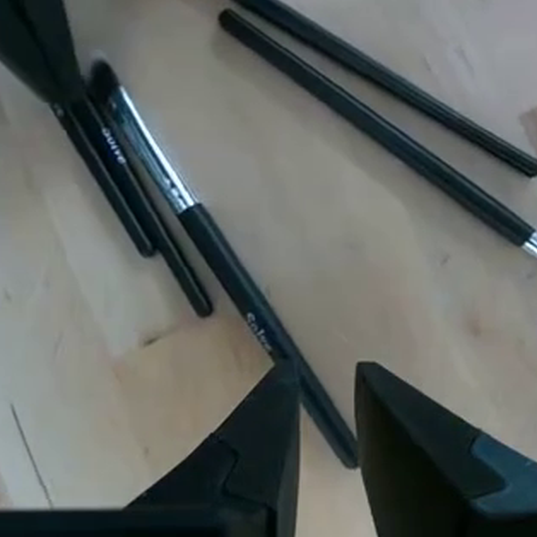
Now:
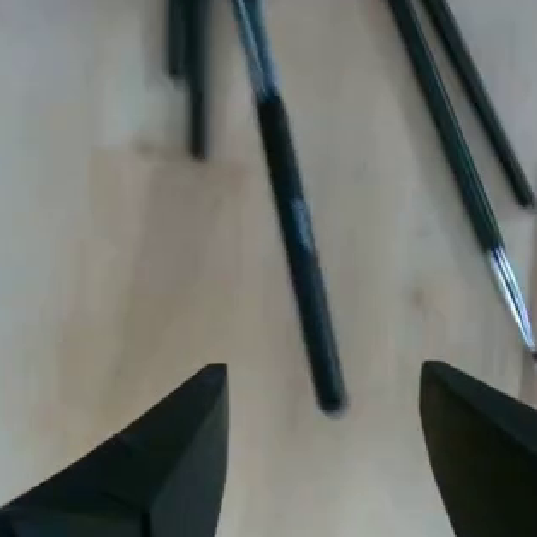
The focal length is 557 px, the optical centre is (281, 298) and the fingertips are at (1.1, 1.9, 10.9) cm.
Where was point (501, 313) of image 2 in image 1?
out of view
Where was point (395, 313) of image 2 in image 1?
[459, 350]
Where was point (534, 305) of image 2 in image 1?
out of view
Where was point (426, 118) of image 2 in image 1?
[379, 151]
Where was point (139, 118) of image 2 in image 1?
[136, 314]
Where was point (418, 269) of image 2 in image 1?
[458, 296]
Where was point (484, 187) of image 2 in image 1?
[474, 180]
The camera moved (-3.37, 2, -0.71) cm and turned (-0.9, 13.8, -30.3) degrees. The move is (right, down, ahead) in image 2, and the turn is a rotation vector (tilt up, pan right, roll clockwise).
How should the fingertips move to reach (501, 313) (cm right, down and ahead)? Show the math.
Same point in image 1: out of view, so can't triangulate
Depth ≈ 16.6 cm
Right of the camera = (x - centre x) * depth / focal length = (501 - 281) * 16.6 / 557 = 6.6 cm
Down from the camera = (y - centre y) * depth / focal length = (313 - 298) * 16.6 / 557 = 0.4 cm
From the fingertips = (right, down, depth) - fingertips = (6.6, 0.4, 16.6) - (1.1, 1.9, 10.9) = (5.5, -1.5, 5.7) cm
Is that point where the fingertips would close? no
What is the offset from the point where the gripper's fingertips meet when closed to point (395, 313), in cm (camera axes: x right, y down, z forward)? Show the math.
Same point in image 1: (459, 350)
Lens distortion: small
Without the rotation = (459, 350) rotated by (0.9, -13.8, 30.3) degrees = (279, 385)
Shift in x = 279 - 395 = -116 px
Pixels from centre = 279 - 281 = -2 px
Depth = (focal length * move right - pixels from centre * move ahead) / shift = (557 * (-3.37) - (-2) * (-0.71)) / (-116) = (-1877.09 - 1.42) / (-116) = -1878.51 / (-116) = 16.2 cm
Right of the camera = (x - centre x) * depth / focal length = (395 - 281) * 16.2 / 557 = 3.3 cm
Down from the camera = (y - centre y) * depth / focal length = (313 - 298) * 16.2 / 557 = 0.4 cm
From the fingertips = (right, down, depth) - fingertips = (3.3, 0.4, 16.2) - (1.1, 1.9, 10.9) = (2.2, -1.5, 5.3) cm
Is that point where the fingertips would close? no
